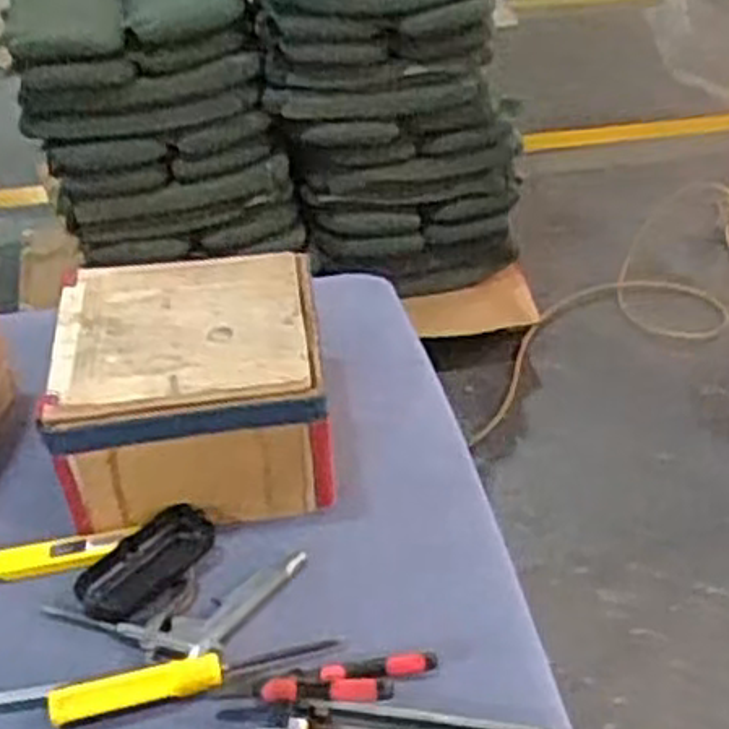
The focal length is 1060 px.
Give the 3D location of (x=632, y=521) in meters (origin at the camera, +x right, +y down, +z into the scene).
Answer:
(0.485, 0.285, 1.891)

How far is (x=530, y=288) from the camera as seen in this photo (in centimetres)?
239.5

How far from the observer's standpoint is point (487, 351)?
7.421 ft

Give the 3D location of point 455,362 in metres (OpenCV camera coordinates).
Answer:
(0.192, -0.003, 2.222)

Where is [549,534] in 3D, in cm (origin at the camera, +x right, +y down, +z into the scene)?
(33.2, 30.5, 188.4)

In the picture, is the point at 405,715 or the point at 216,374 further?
the point at 216,374

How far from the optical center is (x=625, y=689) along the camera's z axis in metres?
1.61

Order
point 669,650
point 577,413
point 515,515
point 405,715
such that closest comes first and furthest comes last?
point 405,715 < point 669,650 < point 515,515 < point 577,413

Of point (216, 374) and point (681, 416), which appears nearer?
point (216, 374)

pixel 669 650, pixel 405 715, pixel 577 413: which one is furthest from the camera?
pixel 577 413

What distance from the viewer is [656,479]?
6.398ft

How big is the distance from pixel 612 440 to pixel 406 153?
28.12 inches

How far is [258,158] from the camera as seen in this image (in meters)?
2.14

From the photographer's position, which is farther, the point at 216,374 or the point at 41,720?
the point at 216,374

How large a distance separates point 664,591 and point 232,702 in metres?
1.20

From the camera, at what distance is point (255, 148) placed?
212.8 centimetres

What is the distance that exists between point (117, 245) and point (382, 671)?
1.59 m

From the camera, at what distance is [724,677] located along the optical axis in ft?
5.31

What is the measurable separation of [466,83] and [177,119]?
56.1 cm

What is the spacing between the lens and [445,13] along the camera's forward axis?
1.96 m

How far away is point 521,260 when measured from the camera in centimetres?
245.0

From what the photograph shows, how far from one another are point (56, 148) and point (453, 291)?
34.35 inches

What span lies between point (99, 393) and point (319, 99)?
1.38 m
